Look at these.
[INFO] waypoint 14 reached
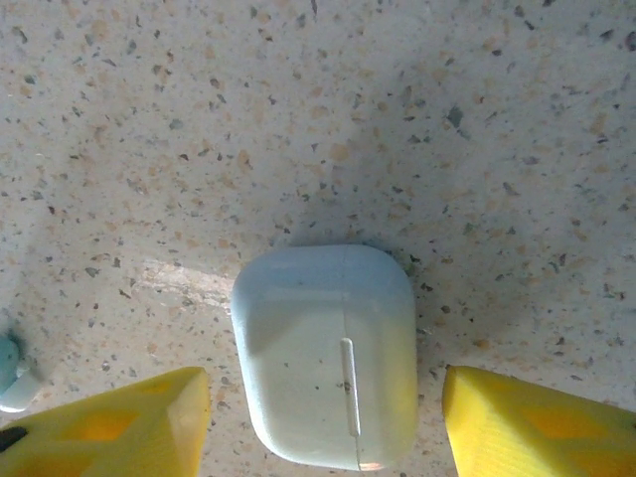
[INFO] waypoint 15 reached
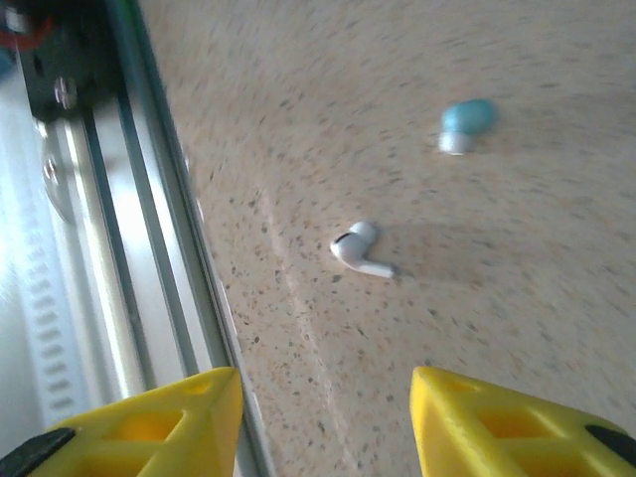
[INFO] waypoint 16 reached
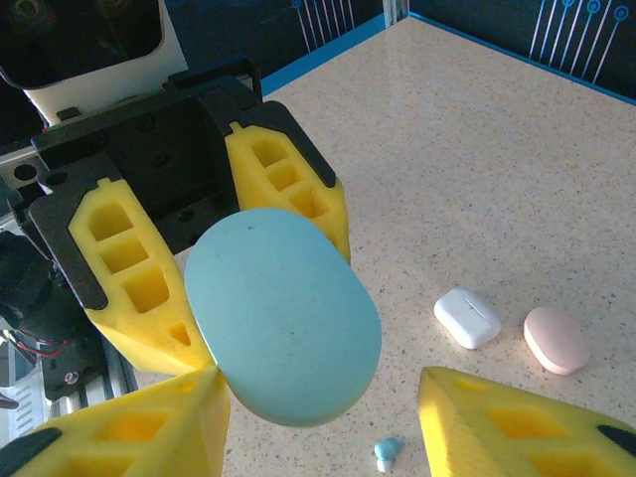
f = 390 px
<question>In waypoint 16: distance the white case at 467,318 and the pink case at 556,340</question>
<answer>0.074m</answer>
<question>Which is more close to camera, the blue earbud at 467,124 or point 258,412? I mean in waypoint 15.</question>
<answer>The blue earbud at 467,124</answer>
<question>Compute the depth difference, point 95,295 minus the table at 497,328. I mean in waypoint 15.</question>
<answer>0.069m</answer>
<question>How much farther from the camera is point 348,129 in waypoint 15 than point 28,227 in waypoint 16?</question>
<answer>0.091m</answer>
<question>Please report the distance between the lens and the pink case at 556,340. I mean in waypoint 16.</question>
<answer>0.334m</answer>
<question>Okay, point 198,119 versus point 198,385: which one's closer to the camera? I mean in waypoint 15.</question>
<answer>Point 198,385</answer>
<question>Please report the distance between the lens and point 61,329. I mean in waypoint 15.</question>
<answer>0.247m</answer>
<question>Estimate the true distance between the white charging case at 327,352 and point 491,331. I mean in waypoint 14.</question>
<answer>0.045m</answer>
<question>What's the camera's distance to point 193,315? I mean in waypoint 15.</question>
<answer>0.217m</answer>
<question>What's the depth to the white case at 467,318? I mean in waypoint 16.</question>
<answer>0.368m</answer>
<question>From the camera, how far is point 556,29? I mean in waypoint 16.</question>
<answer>0.565m</answer>
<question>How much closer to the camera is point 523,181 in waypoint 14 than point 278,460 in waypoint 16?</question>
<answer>0.264m</answer>
